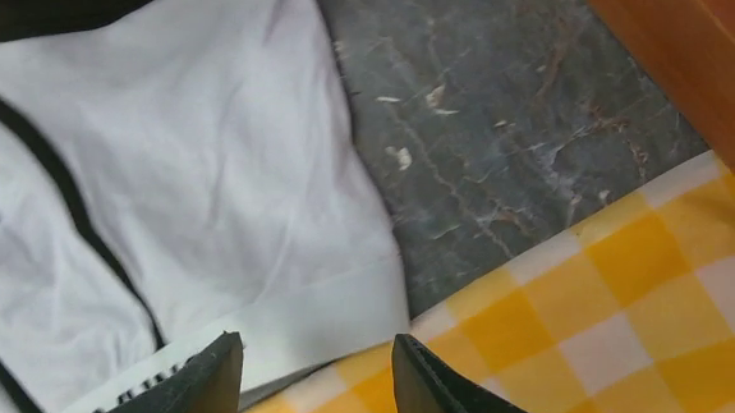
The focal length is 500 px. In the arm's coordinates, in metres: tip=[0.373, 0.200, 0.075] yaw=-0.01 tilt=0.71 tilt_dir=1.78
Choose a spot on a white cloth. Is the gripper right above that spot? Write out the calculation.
White cloth: at (193, 115)
Spot straight below the gripper: (341, 308)
Error right in the picture ≈ -0.065 m
Error up in the picture ≈ 0.076 m
Picture right, in the arm's axes = (cos(yaw), sin(yaw)) = (cos(-0.01), sin(-0.01)) = (1.000, -0.010)
Picture up, in the arm's axes = (-sin(yaw), cos(yaw)) = (0.010, 1.000)
Move = error right · picture right + error up · picture up = -0.065 · (1.000, -0.010) + 0.076 · (0.010, 1.000) = (-0.064, 0.077) m
Goal = tip + move = (0.373, 0.200) + (-0.064, 0.077) = (0.309, 0.277) m
Length of the move = √((-0.064)² + 0.077²) = 0.100 m
Lined up (within 0.02 m)? 0.100 ≥ 0.02, so no
